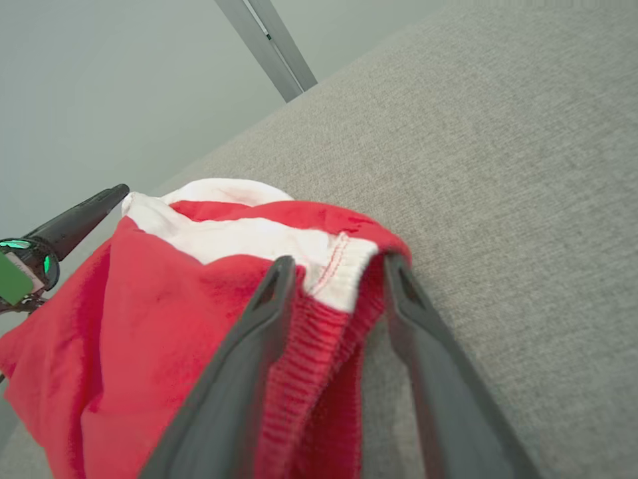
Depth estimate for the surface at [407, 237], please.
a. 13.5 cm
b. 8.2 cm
a.
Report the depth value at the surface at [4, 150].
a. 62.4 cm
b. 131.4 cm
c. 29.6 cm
a.
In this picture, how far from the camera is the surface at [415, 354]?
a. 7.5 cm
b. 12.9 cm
a.
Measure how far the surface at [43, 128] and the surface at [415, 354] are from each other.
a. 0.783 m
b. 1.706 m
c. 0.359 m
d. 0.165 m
a.
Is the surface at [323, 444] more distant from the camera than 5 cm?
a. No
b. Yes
b.
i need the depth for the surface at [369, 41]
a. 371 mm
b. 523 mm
b.
